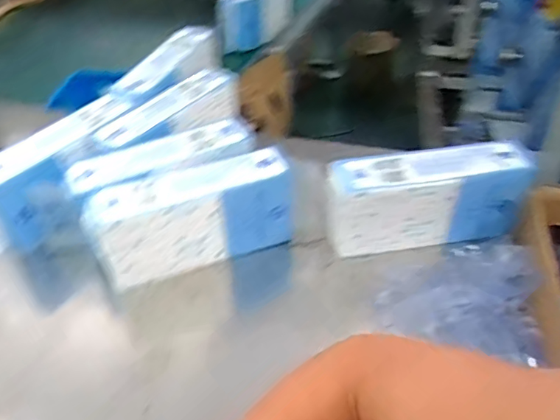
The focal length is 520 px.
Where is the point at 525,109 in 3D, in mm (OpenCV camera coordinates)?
(995, -407, 2103)

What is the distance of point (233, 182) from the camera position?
80.8 cm

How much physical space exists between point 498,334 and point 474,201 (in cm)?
24.6

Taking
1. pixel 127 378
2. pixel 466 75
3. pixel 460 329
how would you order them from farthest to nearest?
pixel 466 75
pixel 127 378
pixel 460 329

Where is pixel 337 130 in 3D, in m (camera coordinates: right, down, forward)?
(0.300, -0.415, 2.702)

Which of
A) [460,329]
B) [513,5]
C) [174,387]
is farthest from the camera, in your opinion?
[513,5]

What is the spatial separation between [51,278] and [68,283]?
1.28 inches

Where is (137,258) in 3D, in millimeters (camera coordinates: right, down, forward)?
(-225, 76, 824)

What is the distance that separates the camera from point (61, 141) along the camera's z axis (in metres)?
0.904

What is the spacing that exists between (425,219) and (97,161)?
56.4 cm

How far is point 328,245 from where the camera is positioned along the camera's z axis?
931mm

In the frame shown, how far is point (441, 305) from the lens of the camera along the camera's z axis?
2.664 ft

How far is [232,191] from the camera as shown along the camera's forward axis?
2.658ft

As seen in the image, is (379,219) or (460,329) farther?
(379,219)

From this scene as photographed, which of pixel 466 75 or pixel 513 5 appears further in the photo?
pixel 466 75

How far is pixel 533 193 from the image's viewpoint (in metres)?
0.883

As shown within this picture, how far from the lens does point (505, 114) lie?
234.1cm

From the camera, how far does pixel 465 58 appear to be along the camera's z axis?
8.478 ft

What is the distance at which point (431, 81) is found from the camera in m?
2.411

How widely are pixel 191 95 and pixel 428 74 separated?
1624 millimetres

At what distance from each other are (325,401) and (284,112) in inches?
43.14

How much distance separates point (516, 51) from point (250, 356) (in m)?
1.478

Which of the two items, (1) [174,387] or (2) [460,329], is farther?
(1) [174,387]
